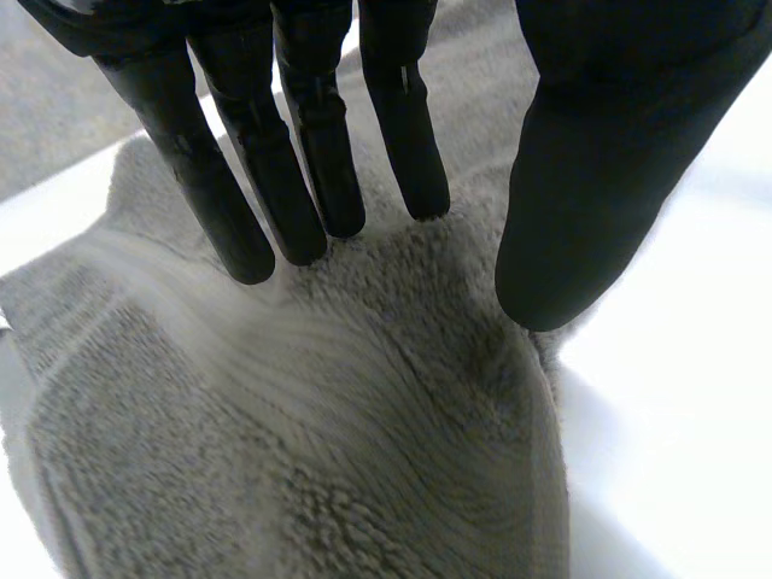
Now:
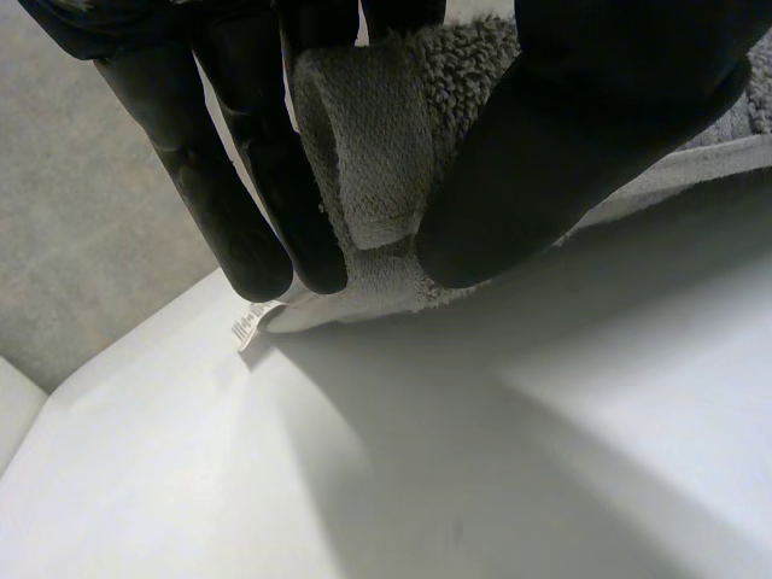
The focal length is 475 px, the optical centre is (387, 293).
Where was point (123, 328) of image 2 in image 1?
out of view
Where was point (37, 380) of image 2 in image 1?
out of view
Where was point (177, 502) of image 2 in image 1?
out of view
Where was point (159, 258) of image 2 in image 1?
out of view
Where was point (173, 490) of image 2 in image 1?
out of view
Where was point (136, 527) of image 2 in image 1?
out of view
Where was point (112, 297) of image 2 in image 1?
out of view
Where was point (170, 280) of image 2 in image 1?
out of view
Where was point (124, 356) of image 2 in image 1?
out of view
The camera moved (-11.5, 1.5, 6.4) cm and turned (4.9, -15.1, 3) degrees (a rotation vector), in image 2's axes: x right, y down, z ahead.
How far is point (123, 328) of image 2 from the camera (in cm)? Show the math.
Match in image 1: out of view, so can't triangulate
Depth ≈ 62.2 cm
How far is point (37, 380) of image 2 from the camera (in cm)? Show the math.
Match in image 1: out of view, so can't triangulate
Depth ≈ 59.8 cm
